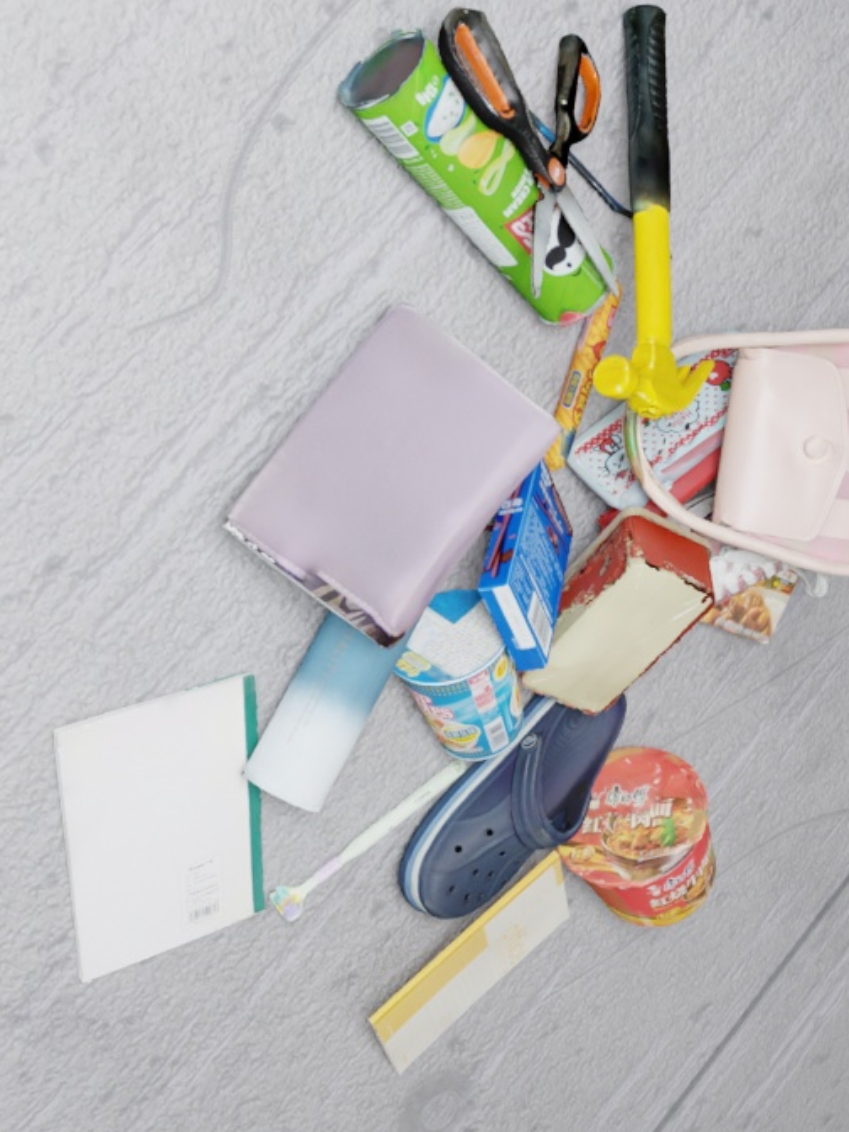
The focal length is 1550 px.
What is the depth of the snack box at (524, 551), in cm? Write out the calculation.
Endpoints: (546, 464), (507, 652)
Physical size ~ 14.5 cm
Size in the image = sqrt((546 - 507)**2 + (652 - 464)**2) = 192 px
Depth = focal length * physical size / size in the image = 1550 * 14.5 / 192 = 117.1 cm
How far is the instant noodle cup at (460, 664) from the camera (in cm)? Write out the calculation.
Endpoints: (433, 597), (505, 748)
Physical size ~ 13.0 cm
Size in the image = sqrt((505 - 433)**2 + (748 - 597)**2) = 167 px
Depth = focal length * physical size / size in the image = 1550 * 13.0 / 167 = 120.7 cm
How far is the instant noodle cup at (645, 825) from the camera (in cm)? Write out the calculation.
Endpoints: (641, 747), (641, 926)
Physical size ~ 15.7 cm
Size in the image = 926 - 747 = 179 px
Depth = focal length * physical size / size in the image = 1550 * 15.7 / 179 = 135.9 cm
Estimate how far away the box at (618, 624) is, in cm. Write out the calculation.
Endpoints: (670, 522), (535, 694)
Physical size ~ 17.1 cm
Size in the image = sqrt((670 - 535)**2 + (694 - 522)**2) = 219 px
Depth = focal length * physical size / size in the image = 1550 * 17.1 / 219 = 121.0 cm
